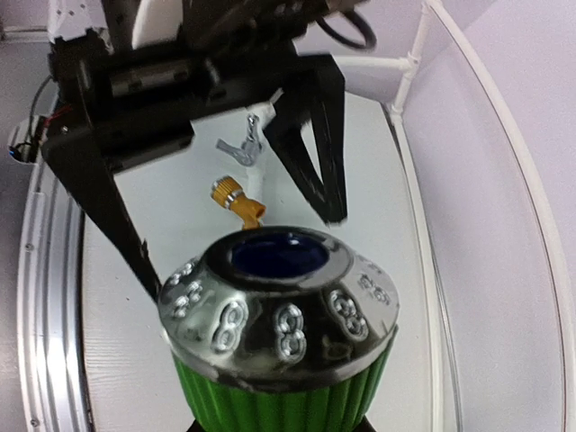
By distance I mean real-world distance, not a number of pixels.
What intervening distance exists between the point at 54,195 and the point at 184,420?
1.237ft

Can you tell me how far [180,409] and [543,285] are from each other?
683 mm

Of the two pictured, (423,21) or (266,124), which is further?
(423,21)

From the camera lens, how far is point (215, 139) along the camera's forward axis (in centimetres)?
54.8

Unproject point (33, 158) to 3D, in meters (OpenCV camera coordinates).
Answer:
(-0.401, -0.094, 0.386)

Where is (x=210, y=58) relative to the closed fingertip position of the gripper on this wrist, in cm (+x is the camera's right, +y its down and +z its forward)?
(-3.1, -11.4, 1.6)

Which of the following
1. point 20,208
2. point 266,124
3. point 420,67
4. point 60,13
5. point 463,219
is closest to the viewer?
point 266,124

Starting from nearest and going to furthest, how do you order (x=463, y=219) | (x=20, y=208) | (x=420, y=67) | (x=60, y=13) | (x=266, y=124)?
(x=266, y=124) → (x=60, y=13) → (x=20, y=208) → (x=463, y=219) → (x=420, y=67)

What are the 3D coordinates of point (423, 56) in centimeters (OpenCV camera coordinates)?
(38.2, -43.2, 69.9)

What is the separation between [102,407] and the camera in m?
0.312

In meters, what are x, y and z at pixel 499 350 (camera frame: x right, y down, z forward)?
(0.480, 0.294, 0.521)

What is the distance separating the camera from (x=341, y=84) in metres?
0.140

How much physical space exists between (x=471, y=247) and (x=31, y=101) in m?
0.964

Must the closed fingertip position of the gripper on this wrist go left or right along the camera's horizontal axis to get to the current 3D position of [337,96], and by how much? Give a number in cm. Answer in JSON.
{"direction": "right", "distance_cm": 2.4}

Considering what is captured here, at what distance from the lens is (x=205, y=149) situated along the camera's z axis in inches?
20.90

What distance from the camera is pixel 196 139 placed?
0.530 meters

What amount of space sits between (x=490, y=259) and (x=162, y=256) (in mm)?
657

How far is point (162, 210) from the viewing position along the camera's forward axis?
0.458 m

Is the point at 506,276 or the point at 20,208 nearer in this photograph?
the point at 20,208

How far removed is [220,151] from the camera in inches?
21.36

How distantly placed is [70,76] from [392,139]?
0.757 meters

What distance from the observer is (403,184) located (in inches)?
28.91

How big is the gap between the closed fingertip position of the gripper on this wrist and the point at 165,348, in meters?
0.358

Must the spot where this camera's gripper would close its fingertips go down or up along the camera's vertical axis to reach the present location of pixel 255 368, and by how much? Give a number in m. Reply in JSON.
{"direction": "up", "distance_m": 0.030}

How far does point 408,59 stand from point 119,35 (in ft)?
2.385

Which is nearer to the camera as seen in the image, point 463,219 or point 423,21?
point 423,21

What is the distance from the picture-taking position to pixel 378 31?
0.651 m
